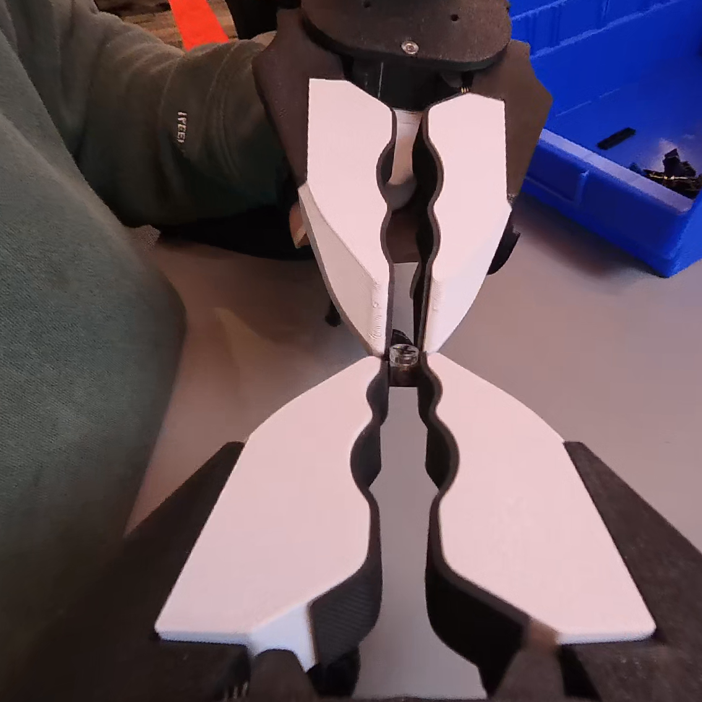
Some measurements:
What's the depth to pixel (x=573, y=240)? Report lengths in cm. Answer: 30.1
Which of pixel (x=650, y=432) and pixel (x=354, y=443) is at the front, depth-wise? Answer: pixel (x=354, y=443)
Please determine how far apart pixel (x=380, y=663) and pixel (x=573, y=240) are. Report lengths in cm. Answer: 25.7
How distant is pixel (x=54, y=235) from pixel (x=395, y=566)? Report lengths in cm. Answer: 19.0
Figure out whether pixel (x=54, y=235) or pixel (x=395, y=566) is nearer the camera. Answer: pixel (x=395, y=566)
